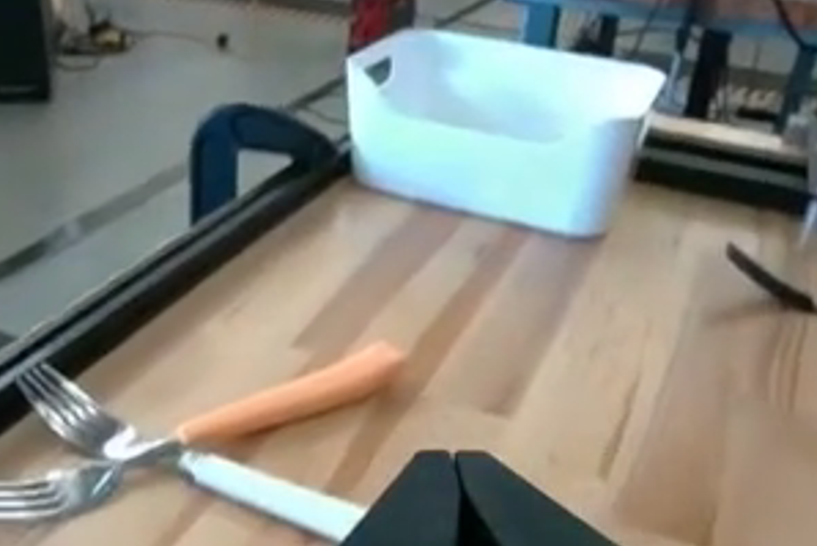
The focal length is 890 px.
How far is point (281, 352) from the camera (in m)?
0.434
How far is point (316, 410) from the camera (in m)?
0.391
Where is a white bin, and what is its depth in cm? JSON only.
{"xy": [489, 108], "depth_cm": 67.8}
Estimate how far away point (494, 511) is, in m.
0.086
